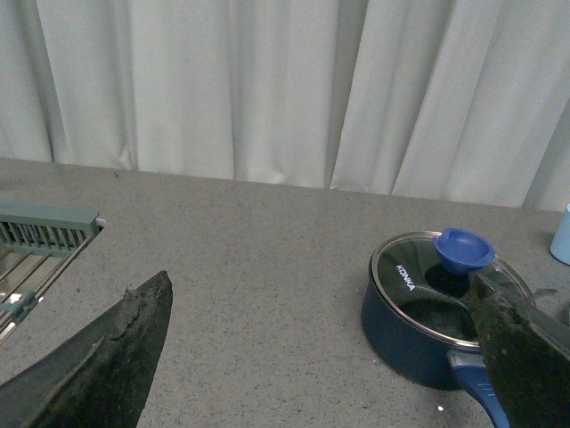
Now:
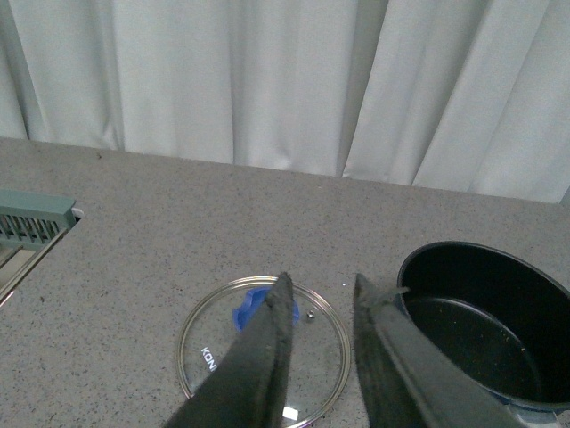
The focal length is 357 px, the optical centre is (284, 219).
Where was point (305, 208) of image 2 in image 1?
[297, 215]
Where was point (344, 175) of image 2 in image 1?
[331, 187]
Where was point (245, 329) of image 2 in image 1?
on the gripper
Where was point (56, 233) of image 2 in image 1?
[82, 240]
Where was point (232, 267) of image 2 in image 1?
[234, 263]
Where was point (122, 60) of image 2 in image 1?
[138, 93]
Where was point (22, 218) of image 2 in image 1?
[53, 229]
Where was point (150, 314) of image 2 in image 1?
hidden
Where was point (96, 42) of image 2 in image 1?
[116, 78]
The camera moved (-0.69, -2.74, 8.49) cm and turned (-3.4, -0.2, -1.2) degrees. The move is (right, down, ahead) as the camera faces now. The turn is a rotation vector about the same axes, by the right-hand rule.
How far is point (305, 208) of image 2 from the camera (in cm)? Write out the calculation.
Same point in image 1: (297, 215)
Lens distortion: small
With the camera's turn undone = (297, 215) rotated by (3.4, 0.2, 1.2) degrees = (299, 194)
Parallax in y = 194 - 208 = -14 px
Pixels from centre = 194 - 219 = -25 px
Depth = (focal length * move down - pixels from centre * move ahead) / parallax = (357 * (-2.74) - (-25) * 8.49) / (-14) = (-978.18 - (-212.25)) / (-14) = -765.93 / (-14) = 54.7 cm
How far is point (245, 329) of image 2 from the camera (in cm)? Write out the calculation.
Same point in image 1: it moves with the camera, so can't triangulate
Depth ~ 7.5 cm
